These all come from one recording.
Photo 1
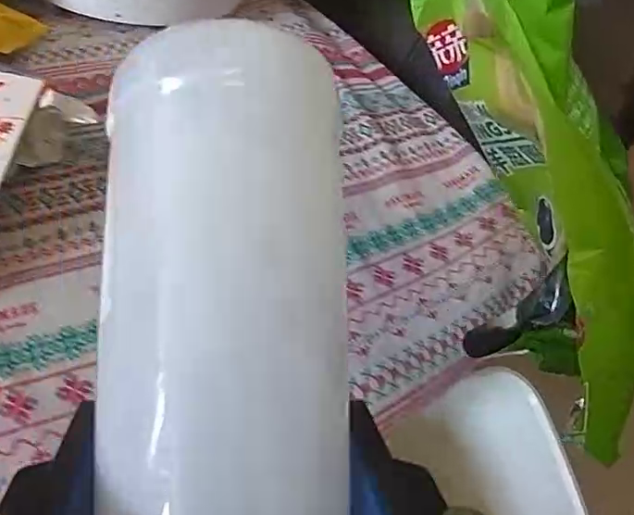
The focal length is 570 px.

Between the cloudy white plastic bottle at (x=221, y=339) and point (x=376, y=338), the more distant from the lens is point (x=376, y=338).
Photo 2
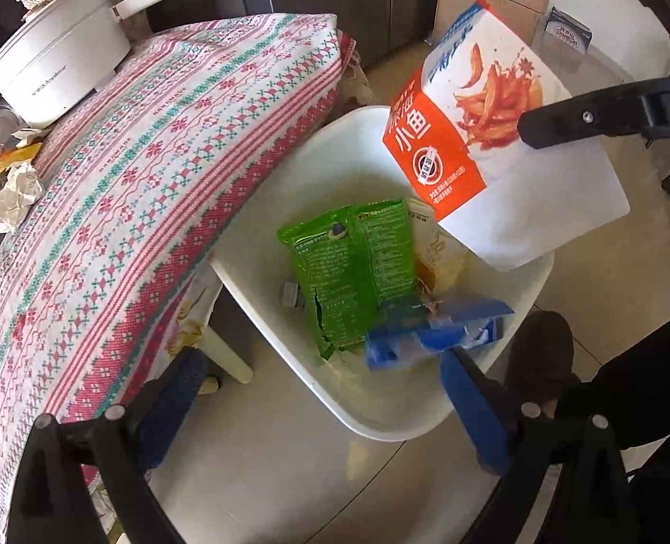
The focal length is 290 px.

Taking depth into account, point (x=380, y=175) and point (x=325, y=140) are 99 mm apart.
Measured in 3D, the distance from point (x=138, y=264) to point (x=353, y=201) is 244 mm.
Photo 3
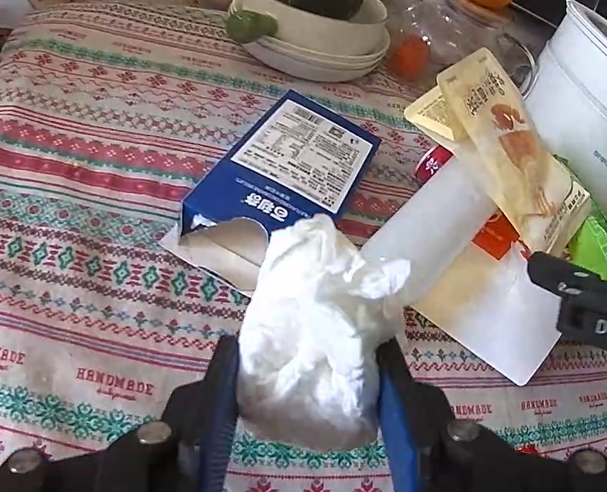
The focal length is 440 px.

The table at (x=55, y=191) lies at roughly 248 mm from the camera.
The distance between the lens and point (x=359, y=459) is 215 mm.
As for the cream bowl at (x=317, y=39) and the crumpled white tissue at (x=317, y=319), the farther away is the cream bowl.
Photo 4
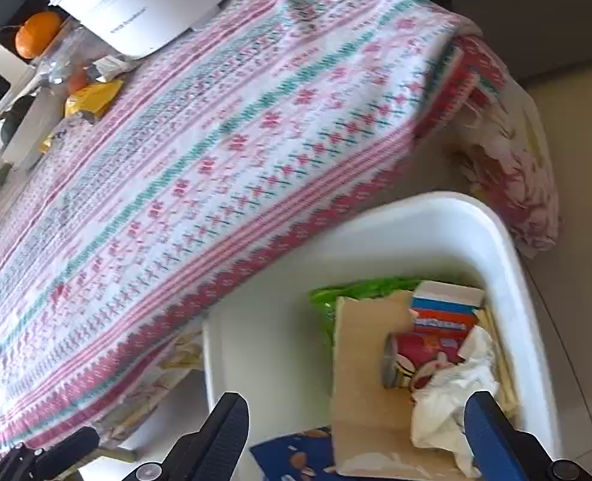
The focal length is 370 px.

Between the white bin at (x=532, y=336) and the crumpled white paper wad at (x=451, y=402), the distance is 88 mm.
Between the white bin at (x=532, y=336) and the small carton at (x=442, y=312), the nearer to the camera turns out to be the white bin.
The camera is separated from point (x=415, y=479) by 208 mm.
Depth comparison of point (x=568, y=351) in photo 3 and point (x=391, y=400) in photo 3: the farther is point (x=568, y=351) in photo 3.
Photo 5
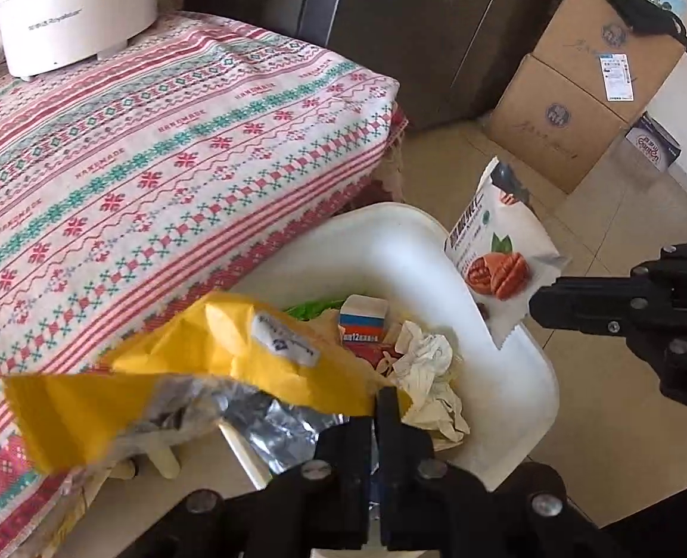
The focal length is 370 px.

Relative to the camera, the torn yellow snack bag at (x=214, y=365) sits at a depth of 100 mm.
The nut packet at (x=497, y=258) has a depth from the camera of 152 mm.
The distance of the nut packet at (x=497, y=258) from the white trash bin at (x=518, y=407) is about 171 mm.
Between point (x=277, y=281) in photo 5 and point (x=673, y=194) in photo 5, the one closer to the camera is point (x=277, y=281) in photo 5.
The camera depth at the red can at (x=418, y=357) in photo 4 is 272 mm.
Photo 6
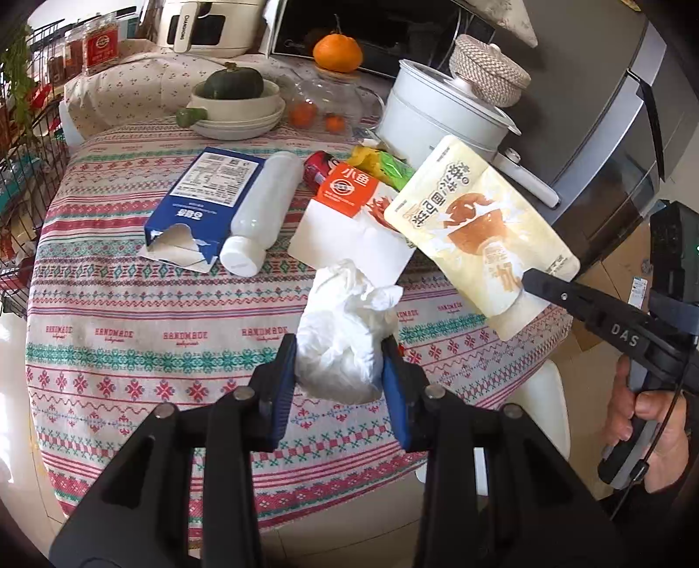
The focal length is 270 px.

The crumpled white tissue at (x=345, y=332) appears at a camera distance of 105 mm.
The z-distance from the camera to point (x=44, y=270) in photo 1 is 264 mm.
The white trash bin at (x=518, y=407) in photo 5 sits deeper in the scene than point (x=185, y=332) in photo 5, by 157 mm.
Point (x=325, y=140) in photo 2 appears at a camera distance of 238 mm.
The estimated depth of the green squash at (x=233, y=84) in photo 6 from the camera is 306 mm.
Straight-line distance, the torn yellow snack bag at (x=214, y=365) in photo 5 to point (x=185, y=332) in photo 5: 14 mm.
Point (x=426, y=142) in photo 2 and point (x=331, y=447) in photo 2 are 395 mm apart.
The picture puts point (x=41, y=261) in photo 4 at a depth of 378 mm.
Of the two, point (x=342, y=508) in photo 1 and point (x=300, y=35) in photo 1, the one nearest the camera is point (x=342, y=508) in photo 1.
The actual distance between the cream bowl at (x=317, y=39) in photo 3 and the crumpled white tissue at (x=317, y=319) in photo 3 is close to 323 mm.
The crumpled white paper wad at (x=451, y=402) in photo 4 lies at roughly 222 mm from the camera.
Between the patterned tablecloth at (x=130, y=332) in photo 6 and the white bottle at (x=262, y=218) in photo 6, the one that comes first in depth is the patterned tablecloth.
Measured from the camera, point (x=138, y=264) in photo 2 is 141 mm away.
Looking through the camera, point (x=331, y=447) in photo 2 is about 366 mm away.
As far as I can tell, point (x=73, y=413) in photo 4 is 283 mm from the camera.
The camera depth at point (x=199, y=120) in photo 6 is 299 mm.
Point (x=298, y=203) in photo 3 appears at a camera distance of 274 mm.
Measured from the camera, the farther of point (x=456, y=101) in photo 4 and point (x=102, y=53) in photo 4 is point (x=102, y=53) in photo 4.
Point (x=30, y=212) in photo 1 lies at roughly 280 mm from the camera.
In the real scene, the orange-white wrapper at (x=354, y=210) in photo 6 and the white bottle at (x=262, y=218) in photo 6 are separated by 95 mm, point to point.
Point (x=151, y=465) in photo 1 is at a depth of 90 mm.
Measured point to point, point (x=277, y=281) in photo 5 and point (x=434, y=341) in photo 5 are 141 mm apart.
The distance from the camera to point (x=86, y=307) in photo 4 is 288 mm.
